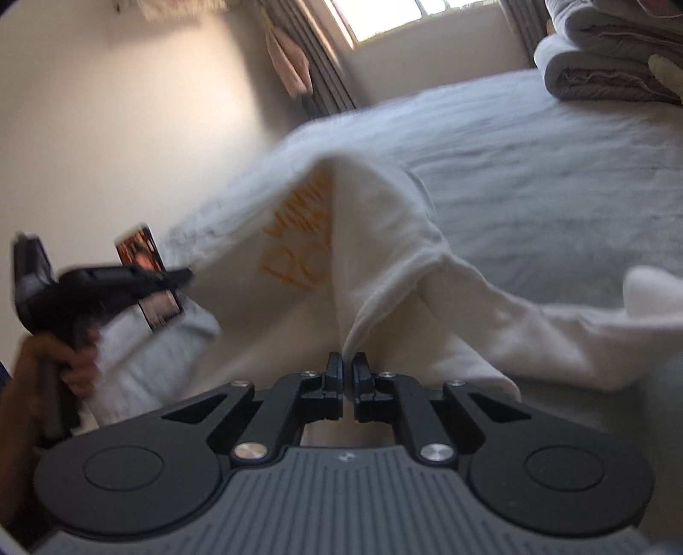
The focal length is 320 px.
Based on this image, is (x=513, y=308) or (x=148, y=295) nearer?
(x=513, y=308)

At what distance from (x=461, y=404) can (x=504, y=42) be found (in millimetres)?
2582

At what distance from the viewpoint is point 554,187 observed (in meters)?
0.290

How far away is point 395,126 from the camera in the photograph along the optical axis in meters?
0.861

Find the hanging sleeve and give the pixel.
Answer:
(598,325)

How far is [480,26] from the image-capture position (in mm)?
1588

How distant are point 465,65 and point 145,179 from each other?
236.1 cm

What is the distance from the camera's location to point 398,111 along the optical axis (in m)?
1.069

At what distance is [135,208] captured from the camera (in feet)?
4.939

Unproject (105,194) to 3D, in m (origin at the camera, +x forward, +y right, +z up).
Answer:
(1.348, -1.331, 0.495)

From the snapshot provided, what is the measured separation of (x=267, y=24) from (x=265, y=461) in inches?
119.21

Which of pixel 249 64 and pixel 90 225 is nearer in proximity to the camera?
pixel 90 225

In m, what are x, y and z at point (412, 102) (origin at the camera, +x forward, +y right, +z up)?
(1.148, 0.283, 0.754)

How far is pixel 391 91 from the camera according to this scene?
2262 mm

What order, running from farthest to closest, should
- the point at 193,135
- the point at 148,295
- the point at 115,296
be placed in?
1. the point at 193,135
2. the point at 148,295
3. the point at 115,296

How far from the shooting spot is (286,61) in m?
2.063

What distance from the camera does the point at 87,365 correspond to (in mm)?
212

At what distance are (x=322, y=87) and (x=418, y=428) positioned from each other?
2.834 metres
